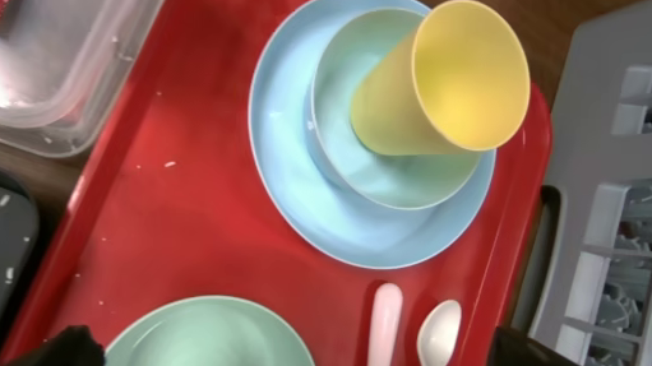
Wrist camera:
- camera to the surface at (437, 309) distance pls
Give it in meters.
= 0.296
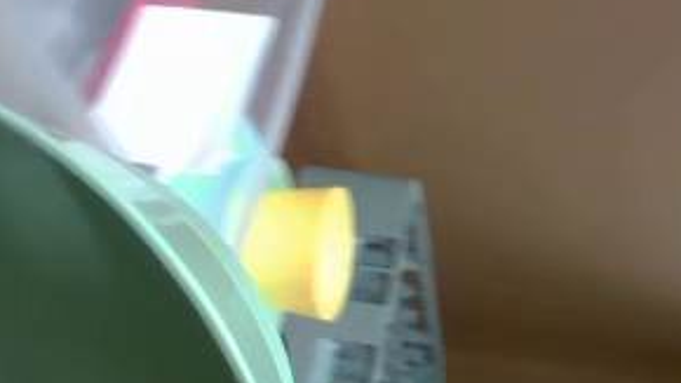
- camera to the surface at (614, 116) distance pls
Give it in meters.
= 0.713
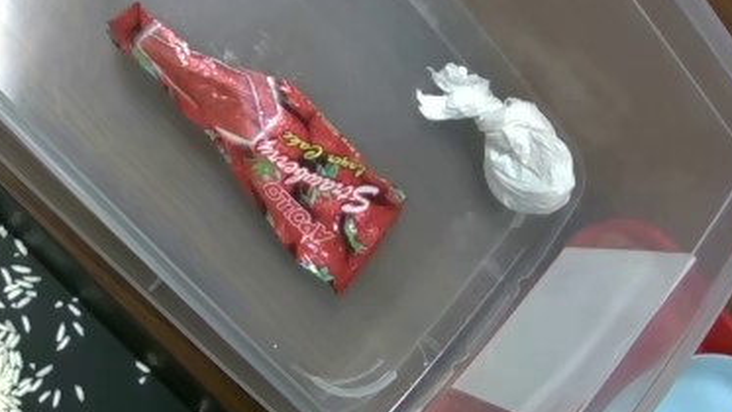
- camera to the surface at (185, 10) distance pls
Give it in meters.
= 0.261
